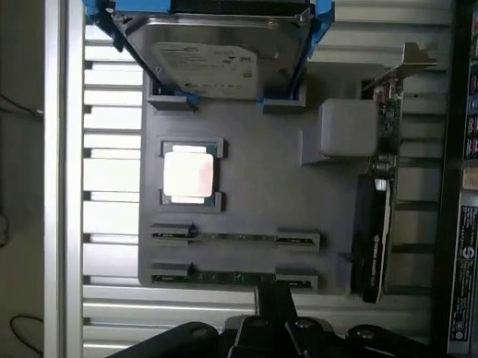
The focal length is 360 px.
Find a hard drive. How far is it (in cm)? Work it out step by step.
Pixel: (207, 40)
Edges: (104, 30), (316, 42)
Span in pixels = sqrt((316 - 104)^2 + (42 - 30)^2) = 212 px
Actual span: about 11.2 cm
Depth = focal length * actual span / span in pixels = 360 * 11.2 / 212 = 19.0 cm
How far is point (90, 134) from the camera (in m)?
0.334
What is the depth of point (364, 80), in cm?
27.9
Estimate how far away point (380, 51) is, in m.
0.322
